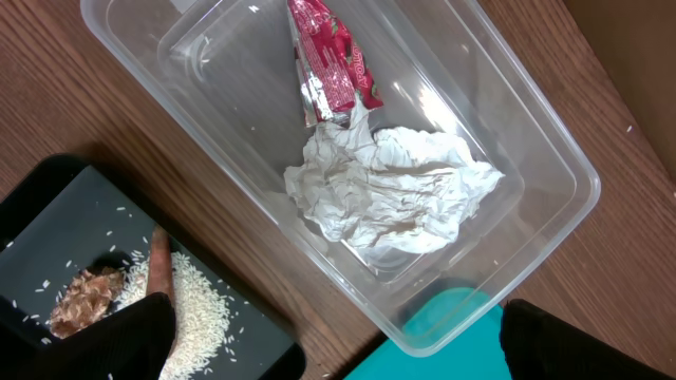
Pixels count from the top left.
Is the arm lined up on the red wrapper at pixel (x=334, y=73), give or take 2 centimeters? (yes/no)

no

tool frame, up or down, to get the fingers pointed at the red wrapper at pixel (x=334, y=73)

up

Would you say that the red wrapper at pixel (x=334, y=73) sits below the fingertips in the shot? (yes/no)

no

